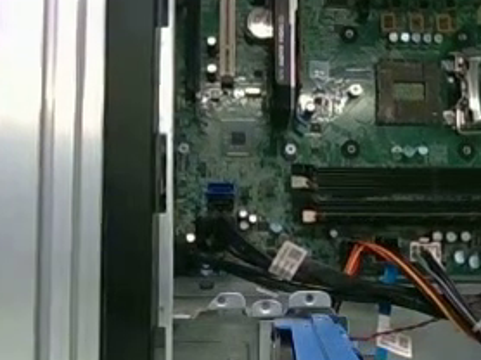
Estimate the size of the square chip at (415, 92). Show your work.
True size: about 4.2 cm
Opposite edges: (378, 92), (442, 92)
Size in pixels = 442 - 378 = 64 px
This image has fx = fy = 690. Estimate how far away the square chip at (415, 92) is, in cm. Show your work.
Distance = focal length * true size / size in pixels = 690 * 4.2 / 64 = 45.3 cm
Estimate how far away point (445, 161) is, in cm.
44.0
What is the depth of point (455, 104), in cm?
44.4
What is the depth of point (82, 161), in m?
0.44
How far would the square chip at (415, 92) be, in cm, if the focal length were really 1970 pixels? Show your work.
Distance = focal length * true size / size in pixels = 1970 * 4.2 / 64 = 129.3 cm
